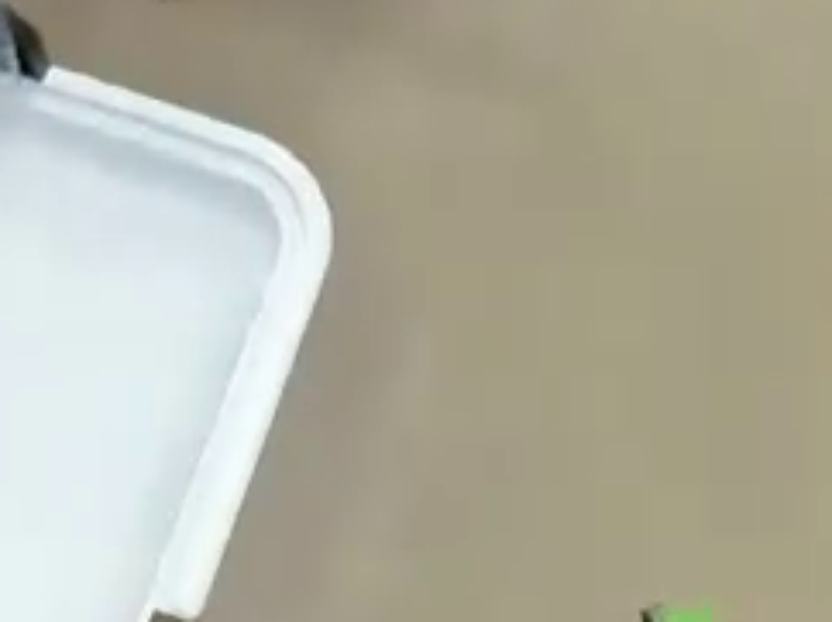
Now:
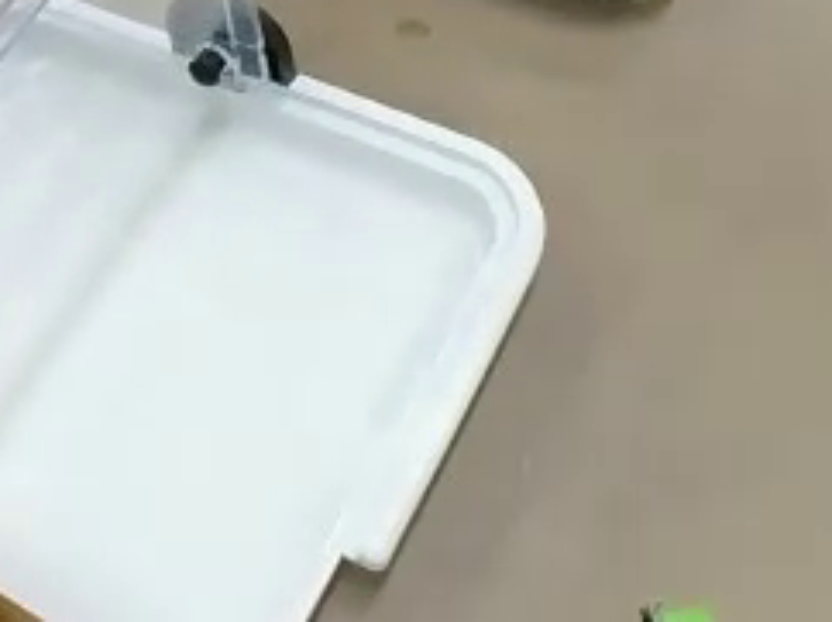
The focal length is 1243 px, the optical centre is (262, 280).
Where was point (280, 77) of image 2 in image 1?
[31, 71]
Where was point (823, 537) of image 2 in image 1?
[636, 528]
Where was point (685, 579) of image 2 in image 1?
[502, 585]
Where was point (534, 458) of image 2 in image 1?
[337, 474]
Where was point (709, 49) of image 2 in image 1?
out of view
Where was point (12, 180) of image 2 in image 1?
out of view
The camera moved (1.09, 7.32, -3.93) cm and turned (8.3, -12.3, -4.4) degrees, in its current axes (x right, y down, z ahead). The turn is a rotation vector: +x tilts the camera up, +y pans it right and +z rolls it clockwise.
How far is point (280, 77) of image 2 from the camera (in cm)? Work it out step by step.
Same point in image 1: (31, 71)
Lens distortion: small
With the camera's turn undone = (31, 71) rotated by (-8.3, 12.3, 4.4) degrees = (311, 249)
Shift in y = 249 - 77 = 172 px
Pixels from centre = 249 - 280 = -31 px
Depth = (focal length * move down - pixels from centre * move ahead) / shift = (1243 * 7.32 - (-31) * (-3.93)) / 172 = (9098.76 - 121.83) / 172 = 8976.93 / 172 = 52.2 cm
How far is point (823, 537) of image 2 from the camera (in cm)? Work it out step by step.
Same point in image 1: (636, 528)
Lens distortion: too large to triangulate
Depth by eye ≈ 43.6 cm
